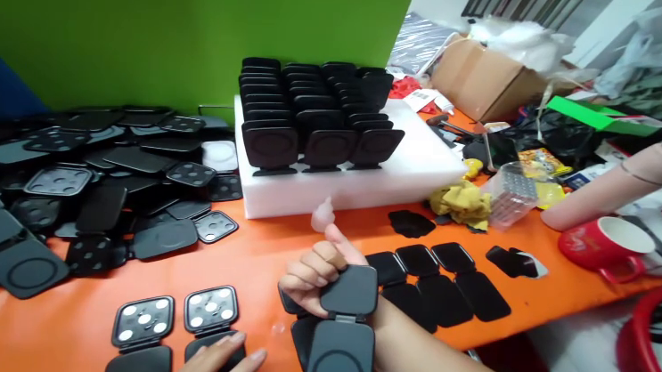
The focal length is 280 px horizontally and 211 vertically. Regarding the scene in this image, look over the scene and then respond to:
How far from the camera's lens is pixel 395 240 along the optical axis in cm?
46.0

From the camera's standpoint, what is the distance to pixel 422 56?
1006mm

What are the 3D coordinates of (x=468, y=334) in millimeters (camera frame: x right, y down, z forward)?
(180, 258, 356)

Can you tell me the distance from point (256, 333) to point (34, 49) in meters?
0.665

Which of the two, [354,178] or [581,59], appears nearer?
[354,178]

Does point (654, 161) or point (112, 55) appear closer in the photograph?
point (654, 161)

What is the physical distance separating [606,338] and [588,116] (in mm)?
555

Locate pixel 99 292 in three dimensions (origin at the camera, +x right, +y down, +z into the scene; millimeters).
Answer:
(-280, 172, 346)

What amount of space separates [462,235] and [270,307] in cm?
34.6

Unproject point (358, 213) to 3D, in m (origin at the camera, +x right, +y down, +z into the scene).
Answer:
(0.049, 0.065, 0.487)

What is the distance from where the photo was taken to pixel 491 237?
1.606ft

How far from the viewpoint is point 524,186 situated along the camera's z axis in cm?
47.5

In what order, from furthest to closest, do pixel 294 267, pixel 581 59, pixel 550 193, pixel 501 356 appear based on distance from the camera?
pixel 581 59
pixel 501 356
pixel 550 193
pixel 294 267

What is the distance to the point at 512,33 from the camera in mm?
689

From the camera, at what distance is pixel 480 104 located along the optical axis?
2.591 feet

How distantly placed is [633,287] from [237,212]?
0.669 meters

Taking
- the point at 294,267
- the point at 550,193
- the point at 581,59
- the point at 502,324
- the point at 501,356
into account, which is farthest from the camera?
the point at 581,59

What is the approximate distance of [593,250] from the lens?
16.90 inches

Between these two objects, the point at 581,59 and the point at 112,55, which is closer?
the point at 112,55

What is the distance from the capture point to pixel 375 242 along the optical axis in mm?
451

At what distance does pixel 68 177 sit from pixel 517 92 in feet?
3.159

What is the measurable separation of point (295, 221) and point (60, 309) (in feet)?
1.007

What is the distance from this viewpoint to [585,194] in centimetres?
46.9
